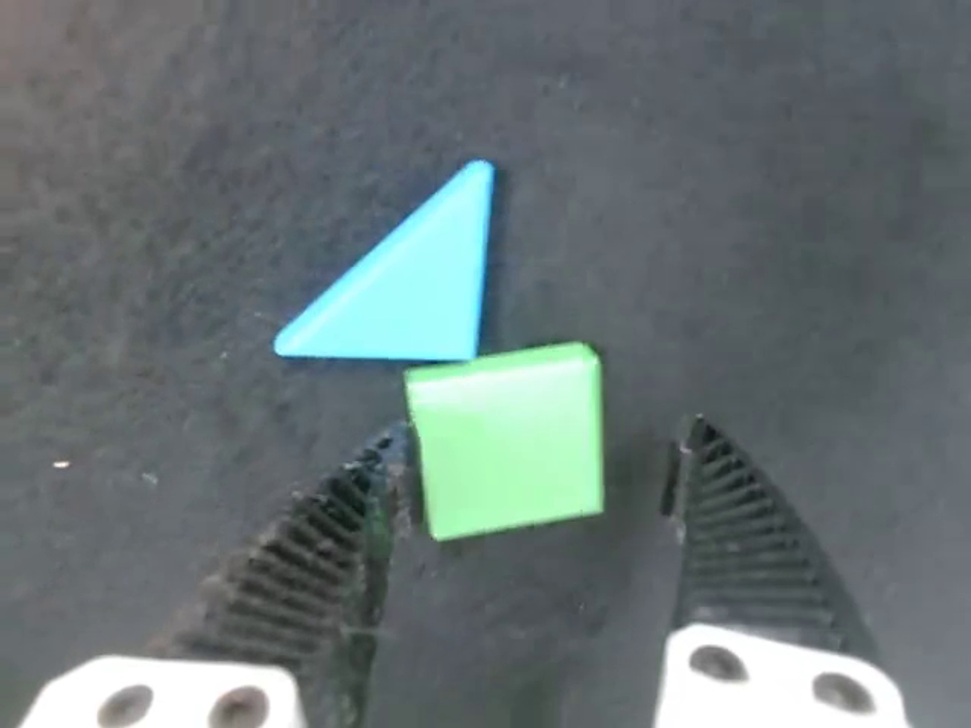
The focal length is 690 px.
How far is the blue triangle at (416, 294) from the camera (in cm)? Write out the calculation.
Physical size ≈ 2.6 cm
Edges: (374, 247), (472, 357)
Size in pixels = √((472 − 374)² + (357 − 247)²) = 147 px
Depth = focal length × physical size / size in pixels = 690 × 2.6 / 147 = 12.2 cm
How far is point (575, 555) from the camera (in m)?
0.159
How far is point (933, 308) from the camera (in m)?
0.149
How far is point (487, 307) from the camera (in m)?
0.131
